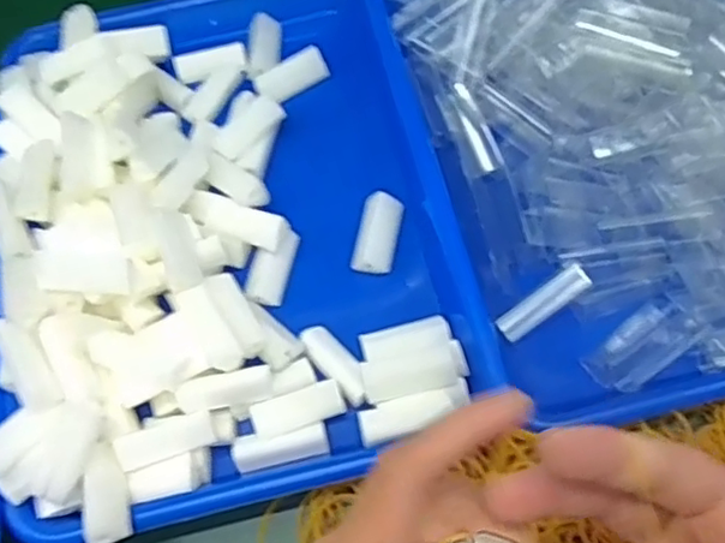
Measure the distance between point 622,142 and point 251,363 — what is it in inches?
9.16

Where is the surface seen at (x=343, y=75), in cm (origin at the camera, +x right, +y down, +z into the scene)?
(-1.2, -12.7, 46.5)

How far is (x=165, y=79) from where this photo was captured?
0.46m

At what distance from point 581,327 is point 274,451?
174 millimetres

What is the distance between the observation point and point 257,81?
0.46 meters

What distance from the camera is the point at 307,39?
0.49 m

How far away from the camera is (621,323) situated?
38.4 cm

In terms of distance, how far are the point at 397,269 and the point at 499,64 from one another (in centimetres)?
13.4

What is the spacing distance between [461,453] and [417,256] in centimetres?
21.2

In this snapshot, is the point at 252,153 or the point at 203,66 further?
the point at 203,66

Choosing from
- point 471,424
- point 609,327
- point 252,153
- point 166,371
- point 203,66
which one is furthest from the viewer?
point 203,66

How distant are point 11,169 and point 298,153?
0.16 m

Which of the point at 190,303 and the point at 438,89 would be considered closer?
the point at 190,303

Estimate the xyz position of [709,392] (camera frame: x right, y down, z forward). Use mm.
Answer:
(175, 61, 360)

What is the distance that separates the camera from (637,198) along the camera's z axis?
1.302 ft

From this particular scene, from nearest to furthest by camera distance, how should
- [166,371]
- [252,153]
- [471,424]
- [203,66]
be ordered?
[471,424]
[166,371]
[252,153]
[203,66]

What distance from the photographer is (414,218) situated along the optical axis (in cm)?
41.6

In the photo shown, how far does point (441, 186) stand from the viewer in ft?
1.31

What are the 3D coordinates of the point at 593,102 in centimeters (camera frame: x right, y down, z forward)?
(12.7, -9.2, 39.3)

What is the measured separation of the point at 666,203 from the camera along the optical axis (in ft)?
1.27

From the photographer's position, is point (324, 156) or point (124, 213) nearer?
point (124, 213)

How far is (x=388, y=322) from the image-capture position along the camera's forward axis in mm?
390

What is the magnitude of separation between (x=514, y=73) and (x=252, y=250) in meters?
0.18
